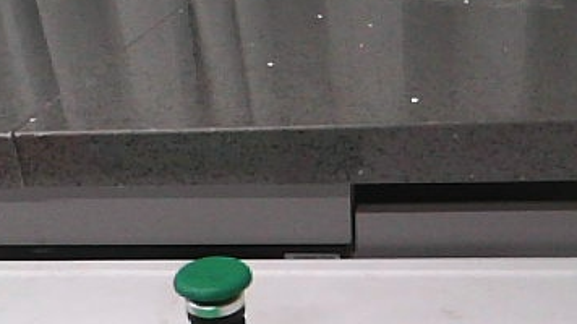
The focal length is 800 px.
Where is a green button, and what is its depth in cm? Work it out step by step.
Position in the image: (211, 279)
Opposite edges: (174, 280), (250, 280)
Span in pixels = 250 - 174 = 76 px
Physical span: about 3.7 cm
Depth = focal length * physical span / span in pixels = 800 * 3.7 / 76 = 38.9 cm
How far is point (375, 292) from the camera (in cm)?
51.4
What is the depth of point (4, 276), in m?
0.57
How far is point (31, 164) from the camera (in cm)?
54.4
